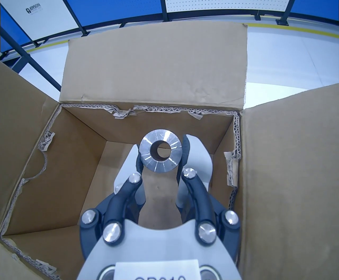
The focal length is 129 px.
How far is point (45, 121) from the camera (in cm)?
22.0
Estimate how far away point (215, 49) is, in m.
0.179
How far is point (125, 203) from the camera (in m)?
0.075
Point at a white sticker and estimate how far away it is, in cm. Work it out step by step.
Pixel: (157, 268)
Edge pixels: (115, 269), (200, 269)
Size in the image = 200 − 115 = 85 px
Physical size ≈ 3.5 cm
Distance from the camera = focal length × physical size / size in the image = 129 × 3.5 / 85 = 5.3 cm
